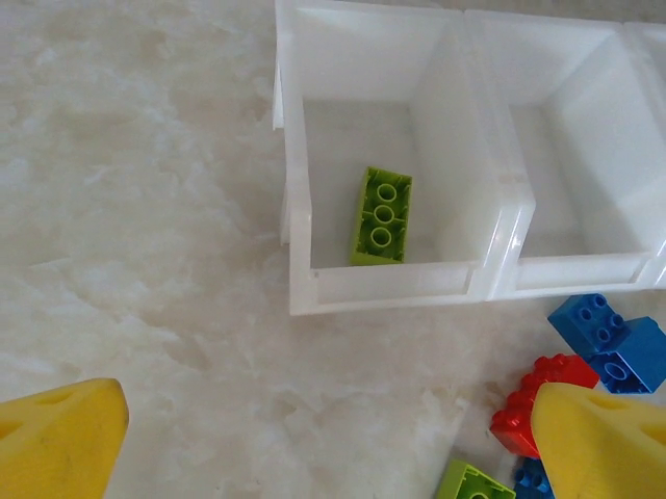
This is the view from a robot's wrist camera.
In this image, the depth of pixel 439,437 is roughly 246 mm.
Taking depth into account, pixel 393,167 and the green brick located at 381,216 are 52 mm apart.
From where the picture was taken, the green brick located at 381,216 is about 272 mm away.
